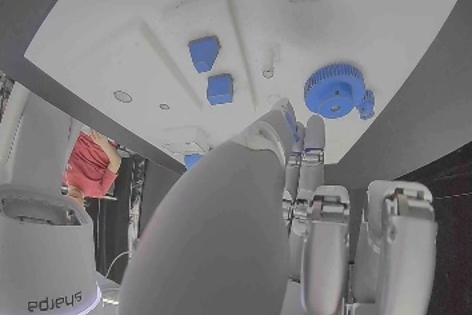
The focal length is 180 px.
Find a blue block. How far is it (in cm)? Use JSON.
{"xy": [204, 52], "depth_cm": 11.2}
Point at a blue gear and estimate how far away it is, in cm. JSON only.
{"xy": [336, 90], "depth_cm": 14.7}
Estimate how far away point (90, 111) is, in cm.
19.7
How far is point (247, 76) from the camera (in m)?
0.158
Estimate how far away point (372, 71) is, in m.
0.137
